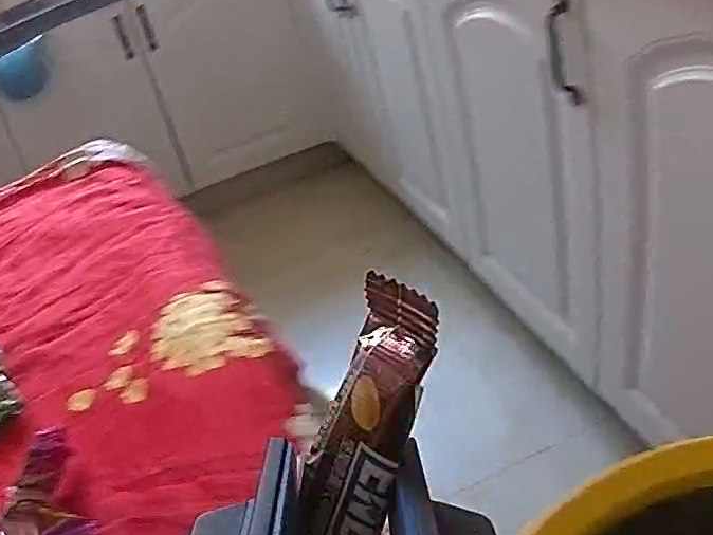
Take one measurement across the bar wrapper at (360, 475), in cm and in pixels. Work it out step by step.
Physical size ≈ 1.6 cm
Edges: (306, 465), (395, 483)
Apparent size = √((395 − 306)² + (483 − 465)²) = 91 px
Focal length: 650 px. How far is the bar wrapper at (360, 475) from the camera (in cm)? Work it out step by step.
Depth = focal length × physical size ÷ apparent size = 650 × 1.6 ÷ 91 = 11.4 cm
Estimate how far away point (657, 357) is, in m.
0.682
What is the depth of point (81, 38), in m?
1.478
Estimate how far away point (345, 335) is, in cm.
127.3
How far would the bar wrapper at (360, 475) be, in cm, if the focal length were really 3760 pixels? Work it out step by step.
Depth = focal length × physical size ÷ apparent size = 3760 × 1.6 ÷ 91 = 66.1 cm
